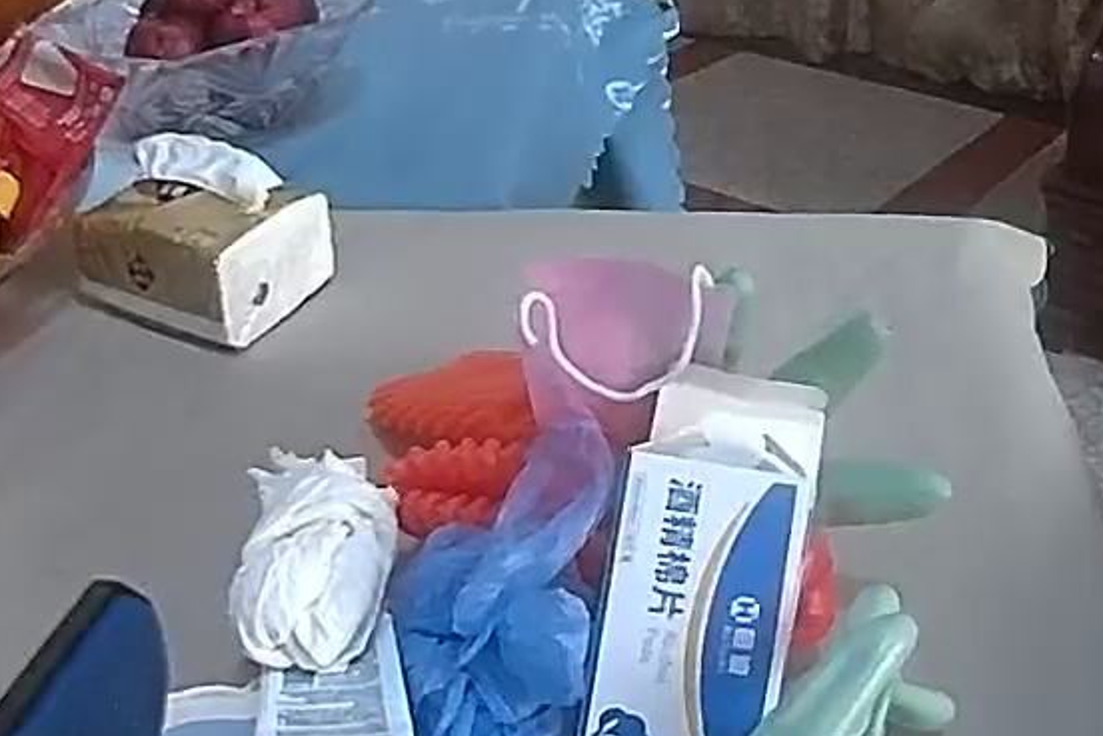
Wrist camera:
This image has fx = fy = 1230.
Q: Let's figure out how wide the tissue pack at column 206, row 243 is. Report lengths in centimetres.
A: 7.5 centimetres
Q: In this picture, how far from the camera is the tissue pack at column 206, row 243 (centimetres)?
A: 56.8 centimetres
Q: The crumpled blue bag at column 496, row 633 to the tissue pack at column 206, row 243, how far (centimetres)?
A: 30.9 centimetres
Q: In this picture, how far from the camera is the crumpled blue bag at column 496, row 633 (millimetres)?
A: 338 millimetres
